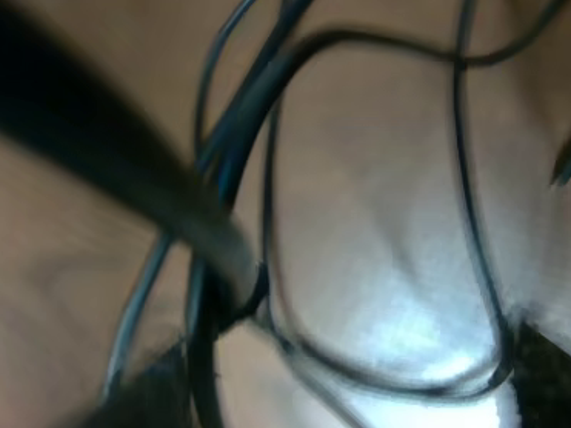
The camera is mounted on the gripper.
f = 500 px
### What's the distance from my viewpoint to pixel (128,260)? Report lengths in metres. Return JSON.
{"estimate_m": 0.325}

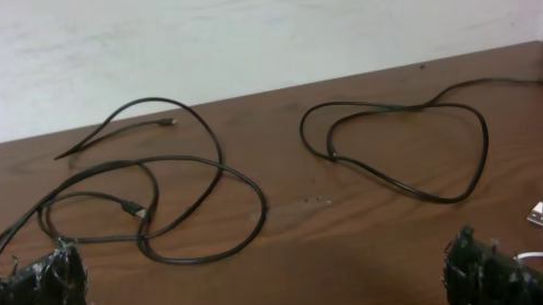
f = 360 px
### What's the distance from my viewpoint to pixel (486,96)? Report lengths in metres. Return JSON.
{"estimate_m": 0.493}

